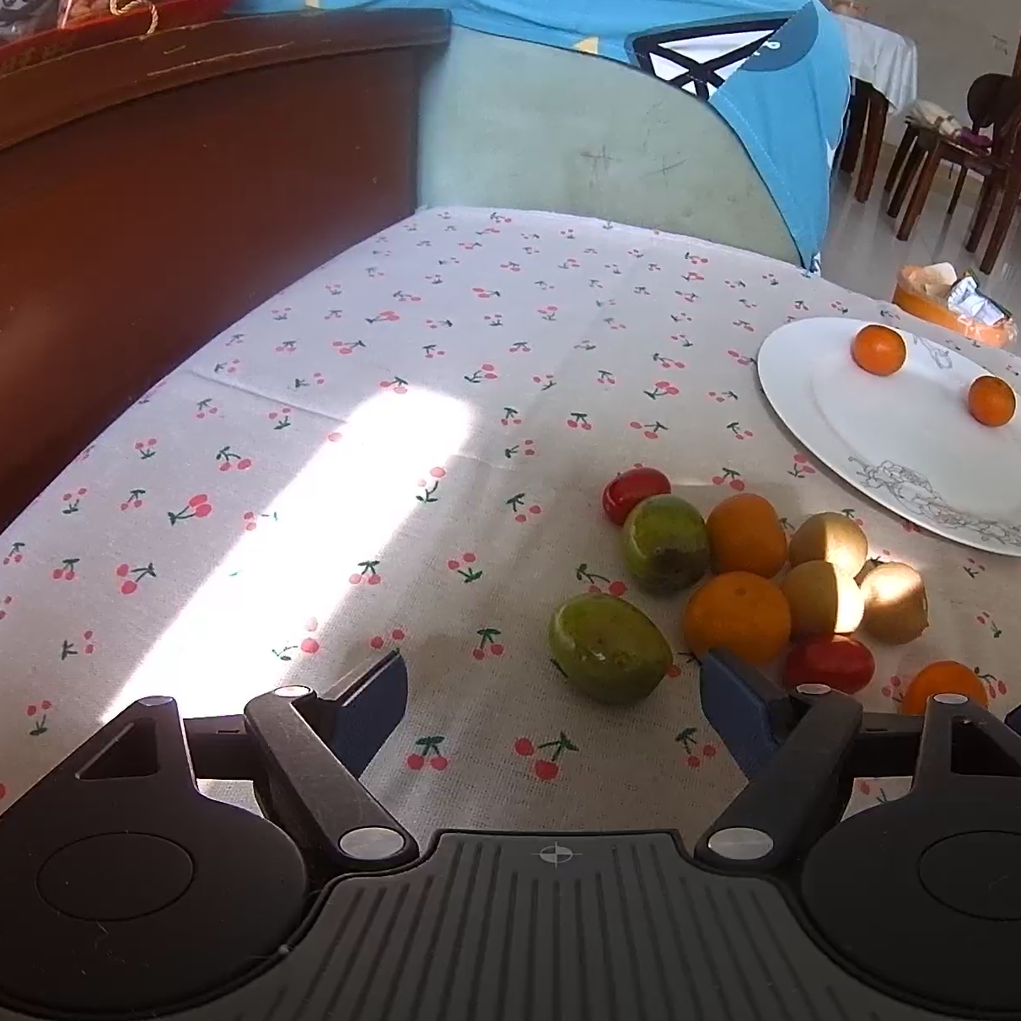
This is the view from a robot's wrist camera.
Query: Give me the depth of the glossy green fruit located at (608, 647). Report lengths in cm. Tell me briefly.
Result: Looking through the camera, the glossy green fruit located at (608, 647) is about 16.9 centimeters away.
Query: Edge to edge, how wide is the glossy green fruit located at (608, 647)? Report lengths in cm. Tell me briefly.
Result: To grasp the glossy green fruit located at (608, 647), the gripper must open about 3.6 centimeters.
